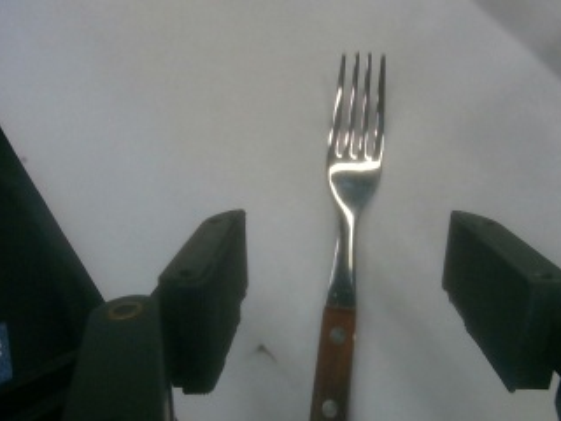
viewer distance to the surface at (0, 69) - 211 mm
d(the surface at (319, 67), the surface at (132, 107)) - 94 mm
est. distance the surface at (386, 192) to the surface at (249, 369) - 95 mm
